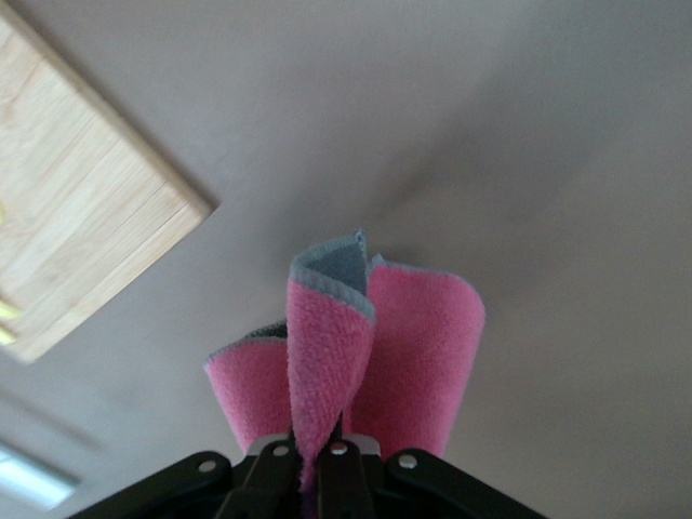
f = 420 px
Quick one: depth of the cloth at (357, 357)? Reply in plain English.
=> The cloth at (357, 357) lies at roughly 0.13 m from the camera.
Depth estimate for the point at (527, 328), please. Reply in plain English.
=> The distance between the lens and the point at (527, 328) is 0.38 m.
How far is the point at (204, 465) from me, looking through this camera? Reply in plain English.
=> The camera is separated from the point at (204, 465) by 0.11 m.
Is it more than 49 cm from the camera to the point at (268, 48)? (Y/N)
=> N
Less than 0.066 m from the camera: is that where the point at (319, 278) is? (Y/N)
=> N
